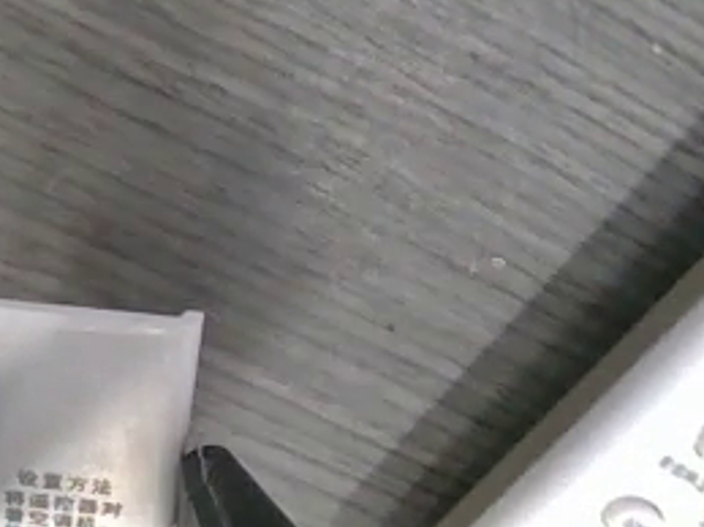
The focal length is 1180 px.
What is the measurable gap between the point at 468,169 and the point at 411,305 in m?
0.020

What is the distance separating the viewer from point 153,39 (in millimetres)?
143

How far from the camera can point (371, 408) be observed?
0.565ft

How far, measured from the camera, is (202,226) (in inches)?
6.10

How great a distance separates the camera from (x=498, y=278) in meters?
0.165

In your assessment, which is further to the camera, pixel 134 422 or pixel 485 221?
pixel 485 221

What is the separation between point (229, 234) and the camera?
156 mm

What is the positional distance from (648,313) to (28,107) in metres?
0.088

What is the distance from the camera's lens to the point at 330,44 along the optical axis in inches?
5.79

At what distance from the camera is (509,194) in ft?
0.525

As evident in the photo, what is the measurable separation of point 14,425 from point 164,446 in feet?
0.060

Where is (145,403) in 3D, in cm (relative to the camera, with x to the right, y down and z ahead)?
(-2.5, 1.7, 13.7)

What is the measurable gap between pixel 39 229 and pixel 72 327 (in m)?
0.025

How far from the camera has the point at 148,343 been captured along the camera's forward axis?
13.3 centimetres

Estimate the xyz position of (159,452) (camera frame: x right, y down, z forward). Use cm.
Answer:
(-2.4, 2.3, 14.1)

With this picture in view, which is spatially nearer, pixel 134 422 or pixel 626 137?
pixel 134 422

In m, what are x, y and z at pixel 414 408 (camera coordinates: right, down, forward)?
(0.008, 0.021, 0.173)

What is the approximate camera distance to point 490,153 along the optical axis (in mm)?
157
